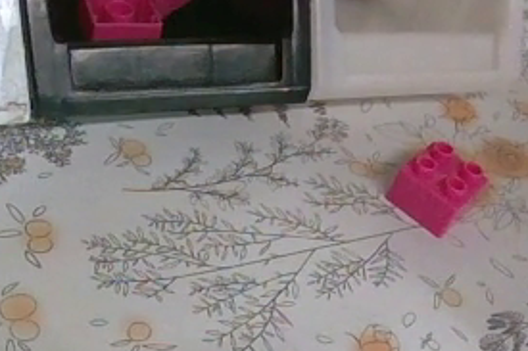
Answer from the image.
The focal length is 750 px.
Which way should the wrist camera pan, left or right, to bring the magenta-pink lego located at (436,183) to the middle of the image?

right

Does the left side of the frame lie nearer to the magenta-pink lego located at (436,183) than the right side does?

no

